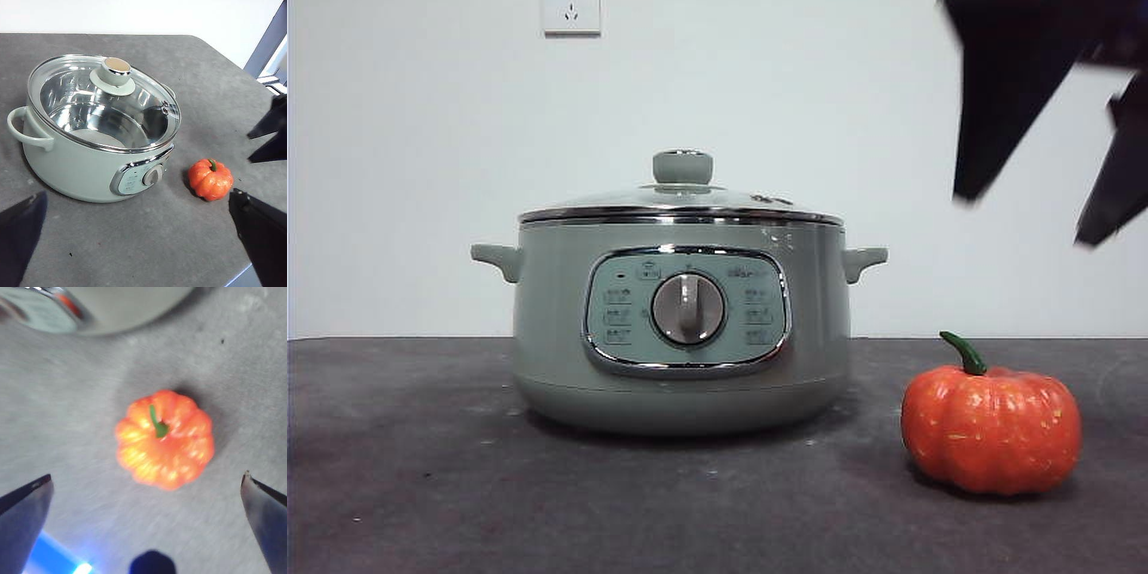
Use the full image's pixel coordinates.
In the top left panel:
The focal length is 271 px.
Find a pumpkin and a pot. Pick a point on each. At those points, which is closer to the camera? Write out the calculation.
Pumpkin: pixel (210, 179), depth ≈ 49.4 cm
Pot: pixel (81, 161), depth ≈ 36.2 cm
Depths: 36.2 < 49.4
Closer: pot
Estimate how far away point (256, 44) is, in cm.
156.2
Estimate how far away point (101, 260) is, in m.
0.38
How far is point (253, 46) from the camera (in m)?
1.56
